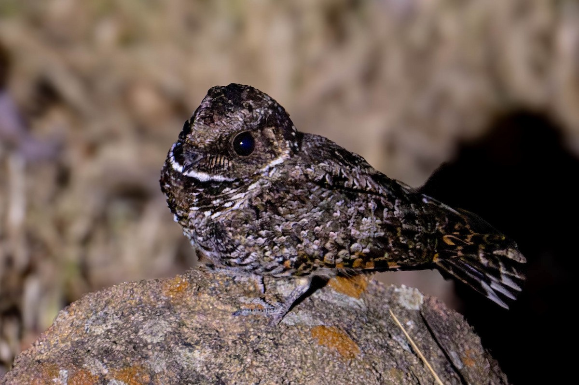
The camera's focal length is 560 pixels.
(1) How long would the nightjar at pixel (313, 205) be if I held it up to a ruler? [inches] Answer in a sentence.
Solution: Based on the photo, the length of the nightjar at pixel (313, 205) is estimated at 7.1 in.
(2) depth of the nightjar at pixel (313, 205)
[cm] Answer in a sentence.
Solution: From where the picture was taken, the nightjar at pixel (313, 205) is about 27.0 cm away.
